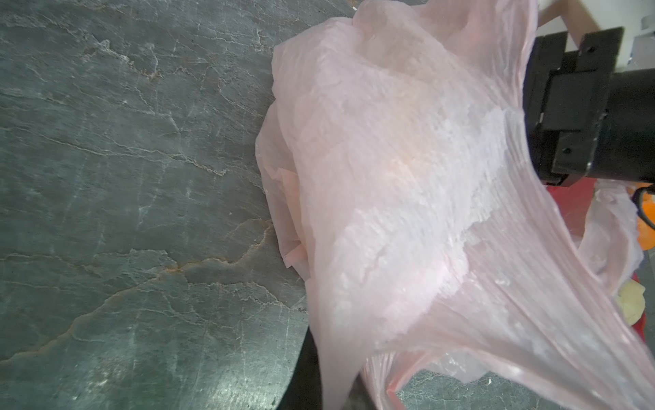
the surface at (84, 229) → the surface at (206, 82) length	12.2cm
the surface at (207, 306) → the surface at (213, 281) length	1.5cm
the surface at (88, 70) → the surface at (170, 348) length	17.4cm
